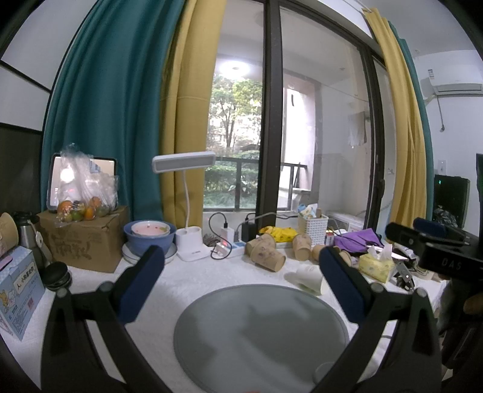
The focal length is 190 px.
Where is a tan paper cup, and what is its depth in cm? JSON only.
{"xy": [265, 255], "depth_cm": 49.4}
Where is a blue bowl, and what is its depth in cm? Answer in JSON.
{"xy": [138, 243], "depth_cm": 43.0}
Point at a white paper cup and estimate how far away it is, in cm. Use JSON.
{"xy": [309, 276], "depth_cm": 38.2}
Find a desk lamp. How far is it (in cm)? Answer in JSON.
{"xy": [192, 248], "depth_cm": 55.6}
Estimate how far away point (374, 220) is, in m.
1.024
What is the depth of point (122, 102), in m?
0.461
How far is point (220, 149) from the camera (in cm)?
71.8
